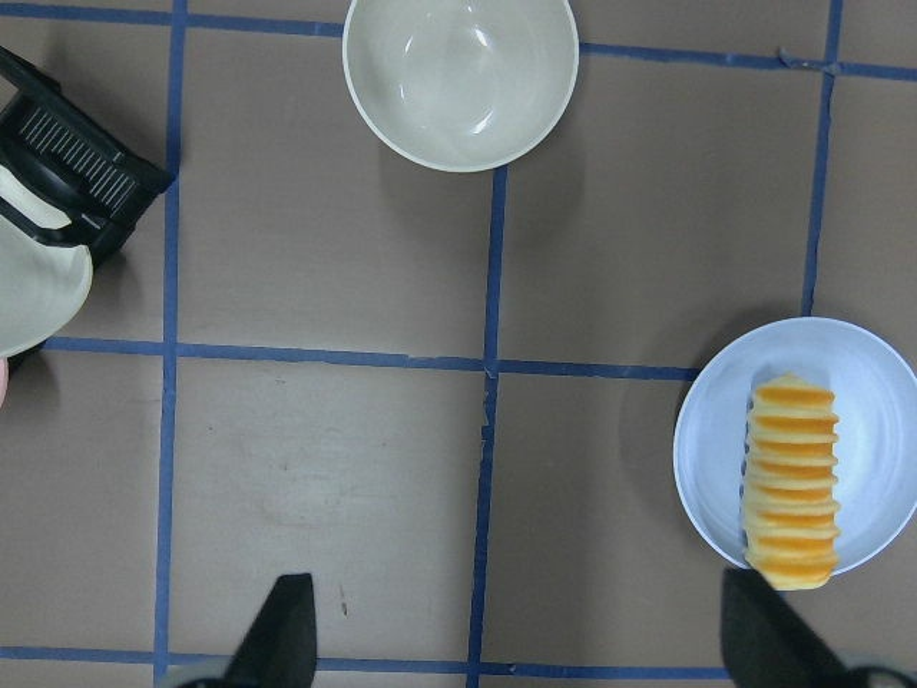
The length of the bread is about 153 mm.
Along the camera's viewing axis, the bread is 470 mm out.
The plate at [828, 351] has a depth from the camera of 510 mm.
